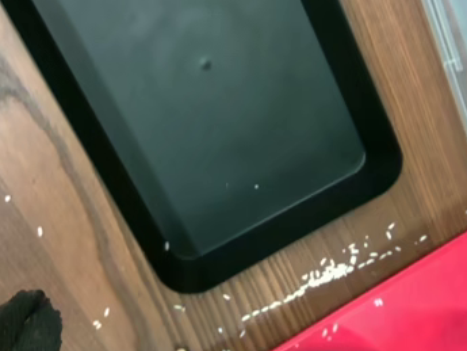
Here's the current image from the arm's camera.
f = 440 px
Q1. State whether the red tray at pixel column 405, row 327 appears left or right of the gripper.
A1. right

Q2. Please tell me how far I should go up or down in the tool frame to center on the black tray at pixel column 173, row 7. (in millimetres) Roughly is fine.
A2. up 33

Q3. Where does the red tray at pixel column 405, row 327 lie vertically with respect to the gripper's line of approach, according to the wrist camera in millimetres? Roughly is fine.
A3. down 221

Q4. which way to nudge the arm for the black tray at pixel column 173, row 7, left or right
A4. left

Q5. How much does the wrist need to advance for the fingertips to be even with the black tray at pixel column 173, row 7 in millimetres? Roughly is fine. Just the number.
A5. 246

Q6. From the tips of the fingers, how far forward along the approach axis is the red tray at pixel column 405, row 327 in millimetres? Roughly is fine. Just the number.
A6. 202

